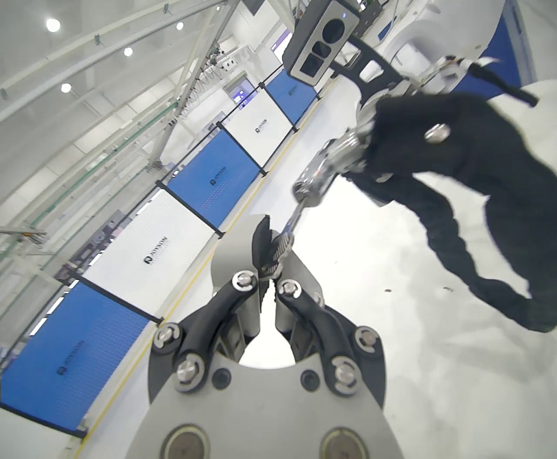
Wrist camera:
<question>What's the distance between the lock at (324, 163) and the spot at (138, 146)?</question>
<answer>Approx. 6.10 meters.</answer>
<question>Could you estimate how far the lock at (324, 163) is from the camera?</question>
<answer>Approx. 0.13 meters.</answer>
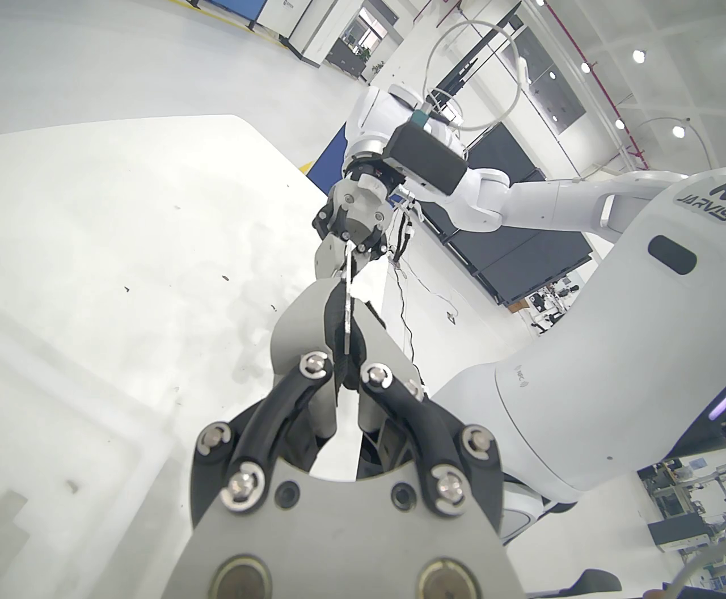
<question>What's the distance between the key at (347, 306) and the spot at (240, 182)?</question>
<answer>Approx. 0.54 meters.</answer>
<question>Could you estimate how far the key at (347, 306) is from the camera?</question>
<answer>Approx. 0.12 meters.</answer>
